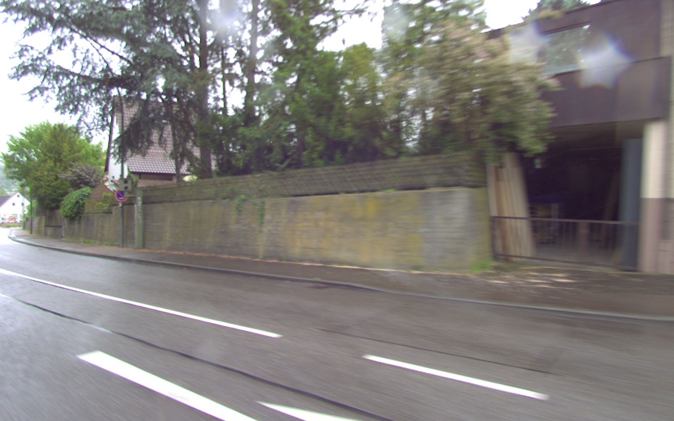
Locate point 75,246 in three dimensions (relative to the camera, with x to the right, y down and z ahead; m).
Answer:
(-13.89, 1.83, 21.96)

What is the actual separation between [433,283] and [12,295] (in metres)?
9.08

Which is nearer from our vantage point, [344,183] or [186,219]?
[344,183]

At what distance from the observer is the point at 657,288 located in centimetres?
801

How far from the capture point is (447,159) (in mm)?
10430

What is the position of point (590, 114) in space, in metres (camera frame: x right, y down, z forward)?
(5.60, -2.07, 9.83)

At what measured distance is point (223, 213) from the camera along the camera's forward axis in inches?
598

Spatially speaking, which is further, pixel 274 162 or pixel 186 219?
pixel 186 219

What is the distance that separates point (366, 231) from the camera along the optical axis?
11.6m

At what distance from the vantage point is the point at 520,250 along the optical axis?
11441mm

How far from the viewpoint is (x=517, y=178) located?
1162 centimetres

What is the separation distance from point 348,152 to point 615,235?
818 cm

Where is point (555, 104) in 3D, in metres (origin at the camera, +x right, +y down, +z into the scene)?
(4.90, -2.32, 9.96)

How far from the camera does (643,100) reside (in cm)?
924

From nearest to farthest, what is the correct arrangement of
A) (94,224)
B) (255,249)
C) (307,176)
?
(307,176) → (255,249) → (94,224)

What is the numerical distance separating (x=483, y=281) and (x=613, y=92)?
479cm

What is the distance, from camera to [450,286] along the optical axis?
10.2m

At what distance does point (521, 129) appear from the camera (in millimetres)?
10362

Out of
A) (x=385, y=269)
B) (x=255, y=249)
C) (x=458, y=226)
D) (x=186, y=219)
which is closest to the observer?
(x=458, y=226)

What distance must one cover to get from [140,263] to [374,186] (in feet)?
28.1

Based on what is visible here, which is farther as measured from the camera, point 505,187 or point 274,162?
point 274,162

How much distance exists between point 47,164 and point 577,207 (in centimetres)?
3428

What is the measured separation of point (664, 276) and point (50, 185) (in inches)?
1380
